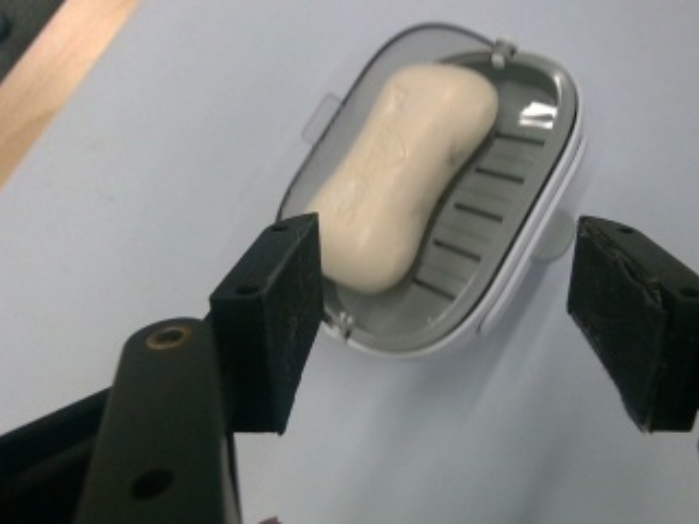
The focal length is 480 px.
Would the soap bar at [429, 125] make it through a 2 cm-wide passage?
a) No
b) Yes
Answer:
a
Estimate the actual length of the soap bar at [429, 125].
a) 16.3 cm
b) 9.0 cm
Answer:
b
Distance of the soap bar at [429, 125] from the lens?
a) 41.4 cm
b) 64.5 cm
c) 26.6 cm
d) 17.1 cm
Answer:
d
